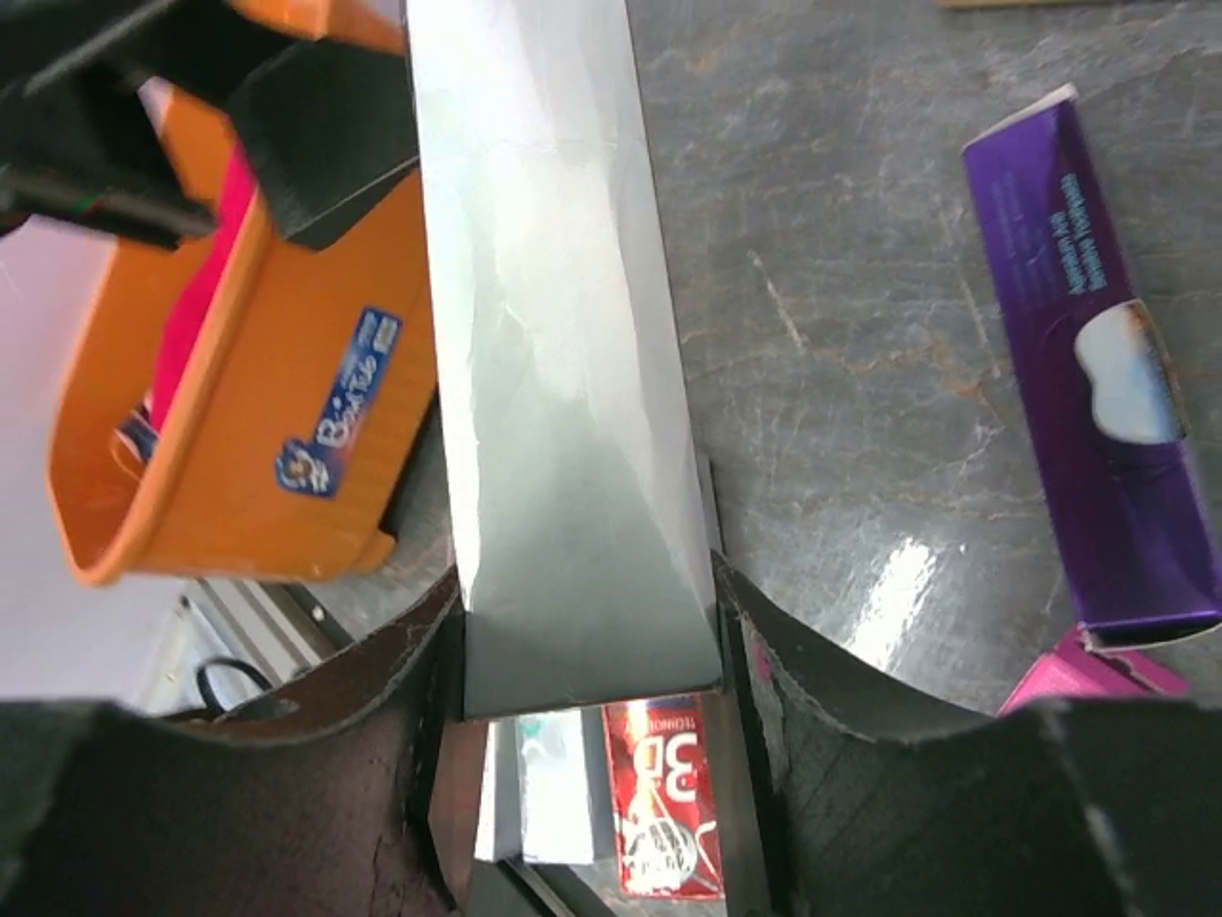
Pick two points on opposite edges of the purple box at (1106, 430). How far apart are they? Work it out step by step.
Actual span ≈ 19.2 cm
Edges: (1022, 112), (1162, 642)
Span in the image = √((1162 − 1022)² + (642 − 112)²) = 548 px
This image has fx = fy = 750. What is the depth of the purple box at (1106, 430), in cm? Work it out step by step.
Depth = focal length × actual span / span in the image = 750 × 19.2 / 548 = 26.3 cm
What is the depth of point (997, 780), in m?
0.038
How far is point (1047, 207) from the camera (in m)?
0.264
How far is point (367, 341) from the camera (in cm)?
44.0
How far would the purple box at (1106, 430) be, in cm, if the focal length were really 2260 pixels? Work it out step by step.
Depth = focal length × actual span / span in the image = 2260 × 19.2 / 548 = 79.2 cm
